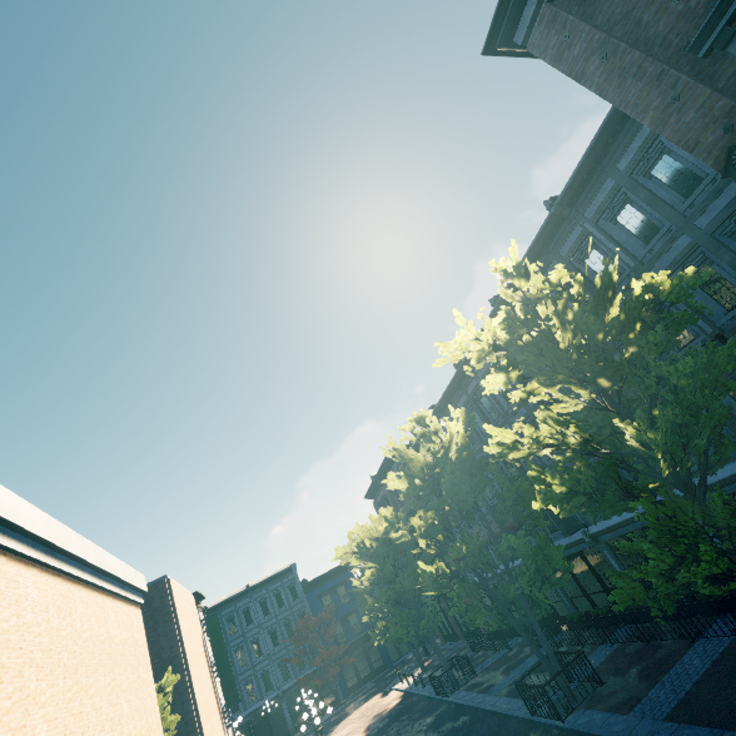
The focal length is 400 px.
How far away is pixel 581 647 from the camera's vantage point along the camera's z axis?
17.3 m

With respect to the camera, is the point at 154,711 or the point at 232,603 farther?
the point at 232,603

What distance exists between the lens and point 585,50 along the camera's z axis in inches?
326

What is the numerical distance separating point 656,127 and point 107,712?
57.4 feet

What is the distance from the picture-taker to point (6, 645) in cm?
699

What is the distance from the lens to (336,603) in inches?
1753

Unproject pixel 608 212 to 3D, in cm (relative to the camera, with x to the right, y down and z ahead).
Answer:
(807, -521, 1296)

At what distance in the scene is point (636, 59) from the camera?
7510 millimetres

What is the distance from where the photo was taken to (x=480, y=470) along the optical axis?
16.4 metres

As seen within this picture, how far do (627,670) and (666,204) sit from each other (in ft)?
49.3

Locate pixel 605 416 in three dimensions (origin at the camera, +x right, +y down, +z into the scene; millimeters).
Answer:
(5936, 1189, 9809)

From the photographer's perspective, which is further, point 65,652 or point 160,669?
point 160,669

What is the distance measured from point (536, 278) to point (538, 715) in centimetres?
1509

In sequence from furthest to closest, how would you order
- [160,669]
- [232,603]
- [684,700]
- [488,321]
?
[232,603] → [160,669] → [684,700] → [488,321]

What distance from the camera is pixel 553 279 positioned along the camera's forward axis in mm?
10340

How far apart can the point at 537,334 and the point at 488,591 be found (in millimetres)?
12117

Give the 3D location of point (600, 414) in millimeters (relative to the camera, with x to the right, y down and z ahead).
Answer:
(5916, 1179, 9989)

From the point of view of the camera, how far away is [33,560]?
854 centimetres

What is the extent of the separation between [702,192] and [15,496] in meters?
18.0

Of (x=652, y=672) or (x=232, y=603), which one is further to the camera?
(x=232, y=603)

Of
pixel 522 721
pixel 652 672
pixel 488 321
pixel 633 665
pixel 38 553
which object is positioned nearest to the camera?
pixel 488 321

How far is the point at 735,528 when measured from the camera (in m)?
6.70

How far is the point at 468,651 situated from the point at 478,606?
1841 cm
